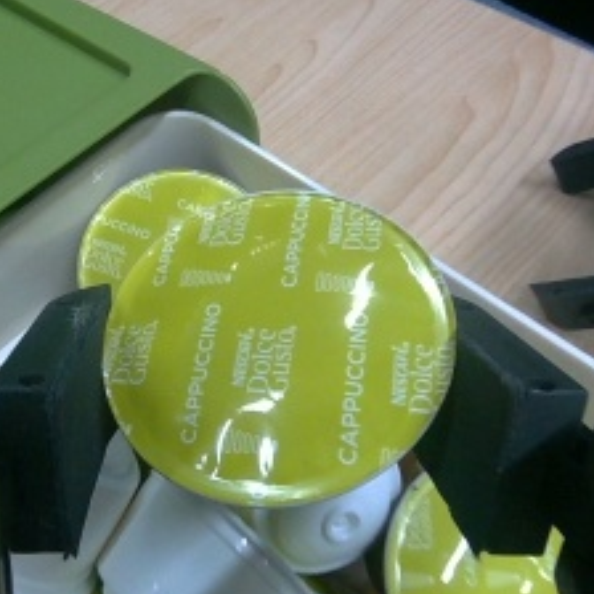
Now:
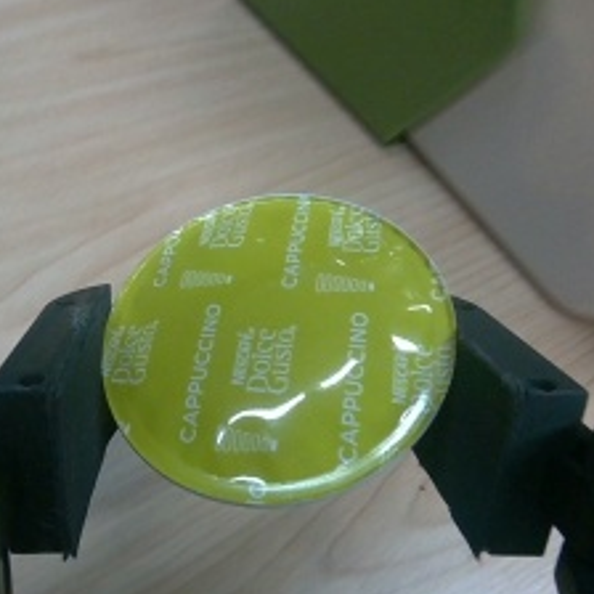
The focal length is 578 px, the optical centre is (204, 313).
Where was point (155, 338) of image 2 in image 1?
moved
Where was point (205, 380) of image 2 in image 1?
moved
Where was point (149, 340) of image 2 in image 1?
moved
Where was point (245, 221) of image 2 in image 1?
moved
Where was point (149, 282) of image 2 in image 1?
moved
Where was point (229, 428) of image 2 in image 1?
moved
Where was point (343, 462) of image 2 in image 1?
moved
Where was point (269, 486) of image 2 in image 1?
moved
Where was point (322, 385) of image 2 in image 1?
moved
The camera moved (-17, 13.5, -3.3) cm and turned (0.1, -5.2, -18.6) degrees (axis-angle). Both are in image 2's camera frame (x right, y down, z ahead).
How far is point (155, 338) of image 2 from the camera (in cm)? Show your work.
Match in image 1: it moved, so can't triangulate
Depth ~ 8.9 cm
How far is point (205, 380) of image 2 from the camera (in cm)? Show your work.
Match in image 1: it moved, so can't triangulate
Depth ~ 8.4 cm
